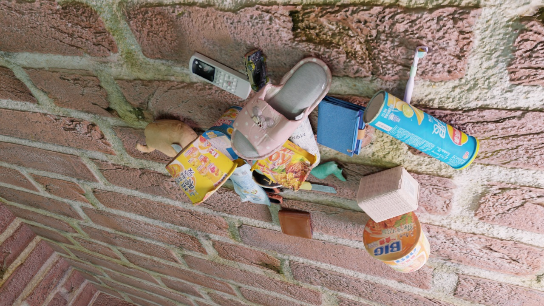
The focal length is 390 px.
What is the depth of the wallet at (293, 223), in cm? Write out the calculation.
Opposite edges: (279, 223), (311, 223)
Physical span ≈ 10.0 cm
Span in the image = 311 − 279 = 32 px
Depth = focal length × physical span ÷ span in the image = 390 × 10.0 ÷ 32 = 121.9 cm
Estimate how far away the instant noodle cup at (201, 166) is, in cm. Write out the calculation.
Opposite edges: (193, 204), (236, 162)
Physical span ≈ 13.4 cm
Span in the image = √((236 − 193)² + (204 − 162)²) = 60 px
Depth = focal length × physical span ÷ span in the image = 390 × 13.4 ÷ 60 = 87.1 cm
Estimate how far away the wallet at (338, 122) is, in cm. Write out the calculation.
Opposite edges: (341, 100), (341, 152)
Physical span ≈ 11.4 cm
Span in the image = 152 − 100 = 52 px
Depth = focal length × physical span ÷ span in the image = 390 × 11.4 ÷ 52 = 85.5 cm
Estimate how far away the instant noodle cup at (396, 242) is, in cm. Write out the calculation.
Opposite edges: (363, 242), (429, 242)
Physical span ≈ 16.8 cm
Span in the image = 429 − 363 = 66 px
Depth = focal length × physical span ÷ span in the image = 390 × 16.8 ÷ 66 = 99.3 cm
